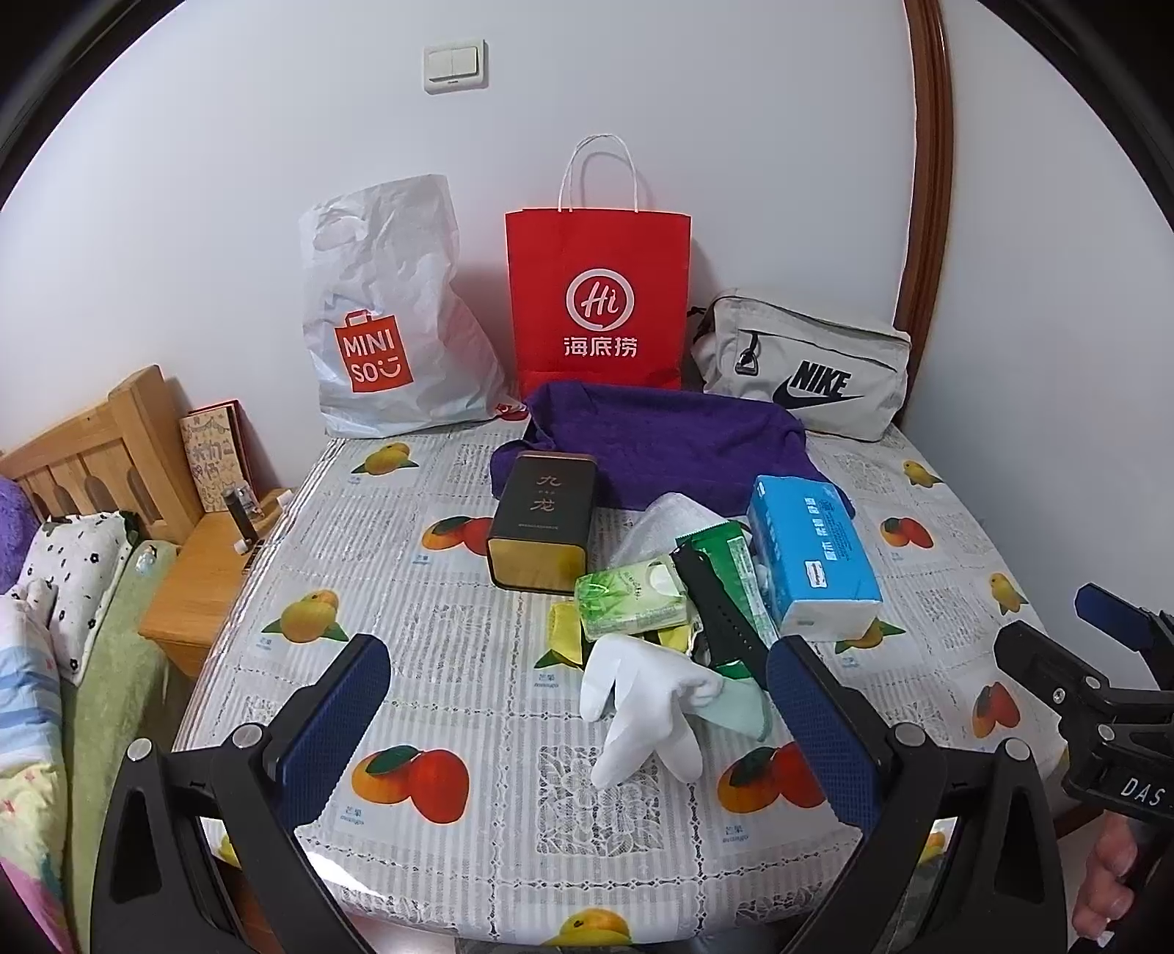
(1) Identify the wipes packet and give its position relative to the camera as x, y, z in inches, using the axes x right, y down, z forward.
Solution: (1.5, 2.4, 12.2)
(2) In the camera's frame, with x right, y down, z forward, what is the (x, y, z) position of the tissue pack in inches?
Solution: (7.3, 1.7, 12.8)
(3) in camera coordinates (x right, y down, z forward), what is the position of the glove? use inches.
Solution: (1.4, 4.6, 9.8)
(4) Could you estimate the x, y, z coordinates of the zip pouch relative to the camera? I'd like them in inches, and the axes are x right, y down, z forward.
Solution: (12.1, -7.8, 21.7)
